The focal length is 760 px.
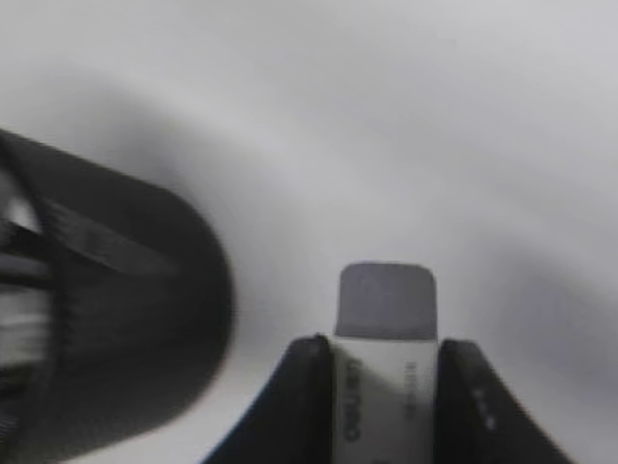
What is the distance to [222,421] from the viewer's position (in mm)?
238

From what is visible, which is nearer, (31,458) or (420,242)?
(31,458)

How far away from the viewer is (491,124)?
0.754 feet

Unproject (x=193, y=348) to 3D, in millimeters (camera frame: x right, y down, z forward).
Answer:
(-30, 30, 204)

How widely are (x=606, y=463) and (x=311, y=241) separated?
10.6cm

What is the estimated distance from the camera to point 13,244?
19.1 centimetres

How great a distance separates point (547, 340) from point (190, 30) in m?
0.150

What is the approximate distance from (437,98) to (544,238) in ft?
0.177

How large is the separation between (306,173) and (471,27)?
2.72 inches

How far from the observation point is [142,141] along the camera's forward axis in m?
0.252

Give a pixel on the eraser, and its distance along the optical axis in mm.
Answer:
(384, 314), 111 mm

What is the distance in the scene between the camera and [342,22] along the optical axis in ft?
0.797

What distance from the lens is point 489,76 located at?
23.1 centimetres

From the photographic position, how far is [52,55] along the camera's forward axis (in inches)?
10.29

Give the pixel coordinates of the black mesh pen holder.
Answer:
(103, 297)

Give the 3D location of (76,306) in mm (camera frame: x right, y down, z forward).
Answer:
(-42, 13, 144)

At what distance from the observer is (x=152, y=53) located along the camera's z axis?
0.837 feet

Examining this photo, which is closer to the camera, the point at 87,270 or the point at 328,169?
the point at 87,270
